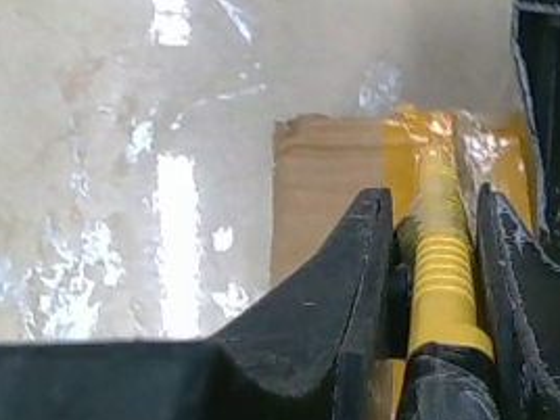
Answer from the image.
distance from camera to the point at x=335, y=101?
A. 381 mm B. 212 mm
A.
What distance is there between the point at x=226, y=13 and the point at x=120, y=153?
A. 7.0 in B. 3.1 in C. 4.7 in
B.
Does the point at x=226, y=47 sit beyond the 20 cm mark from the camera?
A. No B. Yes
B.
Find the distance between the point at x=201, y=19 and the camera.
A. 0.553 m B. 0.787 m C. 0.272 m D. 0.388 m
D.
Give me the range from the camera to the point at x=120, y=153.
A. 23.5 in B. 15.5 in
B.
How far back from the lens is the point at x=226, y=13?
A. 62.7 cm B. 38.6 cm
B.
